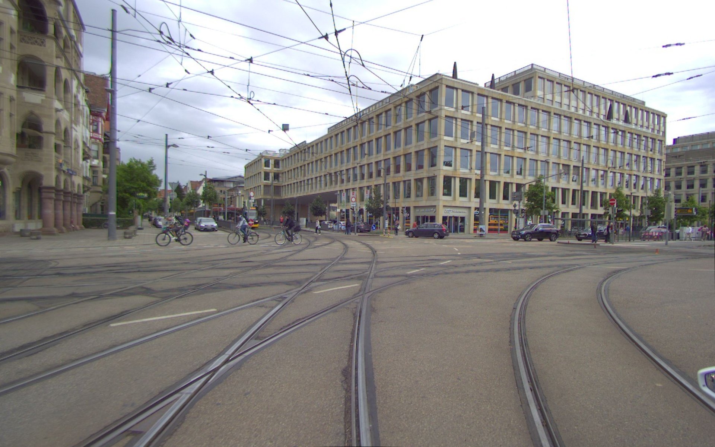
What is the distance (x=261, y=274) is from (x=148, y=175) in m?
49.3

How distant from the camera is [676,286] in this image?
925 centimetres

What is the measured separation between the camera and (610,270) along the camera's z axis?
12431 millimetres

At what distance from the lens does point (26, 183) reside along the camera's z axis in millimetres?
26163

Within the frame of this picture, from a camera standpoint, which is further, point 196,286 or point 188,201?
point 188,201

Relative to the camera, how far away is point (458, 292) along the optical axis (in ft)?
25.3

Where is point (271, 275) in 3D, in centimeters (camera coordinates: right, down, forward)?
(-232, 124, 959)

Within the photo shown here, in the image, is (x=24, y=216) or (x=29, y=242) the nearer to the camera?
(x=29, y=242)

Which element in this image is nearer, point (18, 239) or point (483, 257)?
point (483, 257)

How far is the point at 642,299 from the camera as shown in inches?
292

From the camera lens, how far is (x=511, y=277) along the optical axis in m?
10.2

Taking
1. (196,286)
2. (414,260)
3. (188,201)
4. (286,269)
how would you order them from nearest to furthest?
(196,286), (286,269), (414,260), (188,201)

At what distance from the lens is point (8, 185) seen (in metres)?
23.1

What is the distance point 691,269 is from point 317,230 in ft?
101

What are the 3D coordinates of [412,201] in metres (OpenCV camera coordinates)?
(7.30, -3.30, 51.49)

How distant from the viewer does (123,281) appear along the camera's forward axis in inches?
334

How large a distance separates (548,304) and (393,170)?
166 feet

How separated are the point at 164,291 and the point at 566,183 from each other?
65.0 meters

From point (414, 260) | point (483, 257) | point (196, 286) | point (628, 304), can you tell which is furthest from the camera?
point (483, 257)

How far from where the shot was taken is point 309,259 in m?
13.2

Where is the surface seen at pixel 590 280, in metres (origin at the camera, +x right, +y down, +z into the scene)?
(6.22, 1.41, 9.90)

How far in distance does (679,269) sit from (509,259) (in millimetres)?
5568

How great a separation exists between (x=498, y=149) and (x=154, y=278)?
50.9 m
